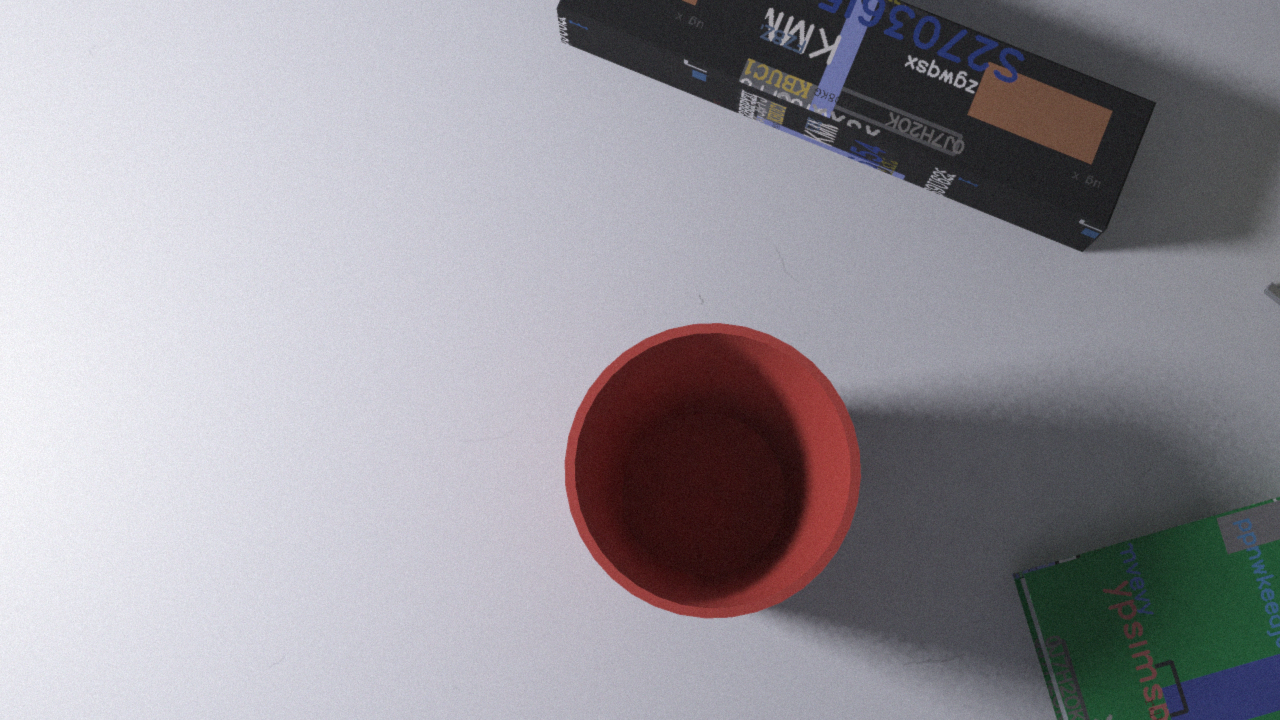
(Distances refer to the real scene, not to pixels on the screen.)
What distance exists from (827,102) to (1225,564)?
20.0 centimetres

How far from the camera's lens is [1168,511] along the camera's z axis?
28.91 inches

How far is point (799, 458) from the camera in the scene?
2.306ft

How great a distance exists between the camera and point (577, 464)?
25.29 inches

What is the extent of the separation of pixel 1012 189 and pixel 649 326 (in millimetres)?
132

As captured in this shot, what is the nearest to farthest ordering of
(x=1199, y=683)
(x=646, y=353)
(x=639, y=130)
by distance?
(x=646, y=353), (x=1199, y=683), (x=639, y=130)

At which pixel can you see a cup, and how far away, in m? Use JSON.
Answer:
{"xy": [712, 470], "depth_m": 0.732}

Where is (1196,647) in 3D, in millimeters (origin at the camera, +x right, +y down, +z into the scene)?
(182, 94, 707)

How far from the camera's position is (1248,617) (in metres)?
0.708

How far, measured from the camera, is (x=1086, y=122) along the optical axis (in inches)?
27.99

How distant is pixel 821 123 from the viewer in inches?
28.44

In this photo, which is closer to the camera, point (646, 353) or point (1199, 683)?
point (646, 353)

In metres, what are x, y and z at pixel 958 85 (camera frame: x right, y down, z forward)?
(0.105, -0.090, 0.713)

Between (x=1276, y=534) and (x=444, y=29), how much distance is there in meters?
0.331

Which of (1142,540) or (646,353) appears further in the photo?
(1142,540)

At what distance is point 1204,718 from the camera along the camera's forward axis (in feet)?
2.309

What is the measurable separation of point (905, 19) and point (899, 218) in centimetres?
7.2

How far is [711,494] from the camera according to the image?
73.1 centimetres
